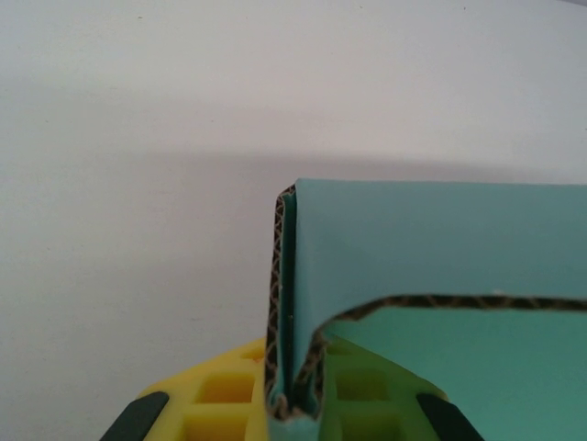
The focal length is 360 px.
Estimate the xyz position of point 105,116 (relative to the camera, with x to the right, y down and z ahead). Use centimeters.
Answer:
(-10.0, -5.7, 19.4)

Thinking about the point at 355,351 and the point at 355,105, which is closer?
the point at 355,351

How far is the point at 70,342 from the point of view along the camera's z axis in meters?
0.141

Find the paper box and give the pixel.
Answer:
(440, 249)

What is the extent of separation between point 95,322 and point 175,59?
0.166 meters

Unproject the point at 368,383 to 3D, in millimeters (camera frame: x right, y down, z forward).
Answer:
(15, 32, 71)

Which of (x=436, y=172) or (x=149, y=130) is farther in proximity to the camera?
(x=436, y=172)

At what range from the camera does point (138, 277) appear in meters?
0.159

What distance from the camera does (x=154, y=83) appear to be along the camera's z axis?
21.3 centimetres

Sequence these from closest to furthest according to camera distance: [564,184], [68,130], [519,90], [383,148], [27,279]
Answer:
[27,279] < [68,130] < [383,148] < [564,184] < [519,90]

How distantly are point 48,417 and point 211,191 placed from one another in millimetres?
115

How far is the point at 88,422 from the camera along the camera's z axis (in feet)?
0.428

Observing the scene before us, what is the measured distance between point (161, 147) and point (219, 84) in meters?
0.062

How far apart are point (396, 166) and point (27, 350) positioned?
214mm

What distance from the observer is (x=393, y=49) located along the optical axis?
298 millimetres

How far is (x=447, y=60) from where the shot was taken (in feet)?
1.026

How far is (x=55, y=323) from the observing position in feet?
0.466

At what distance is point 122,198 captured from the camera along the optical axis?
17.4cm
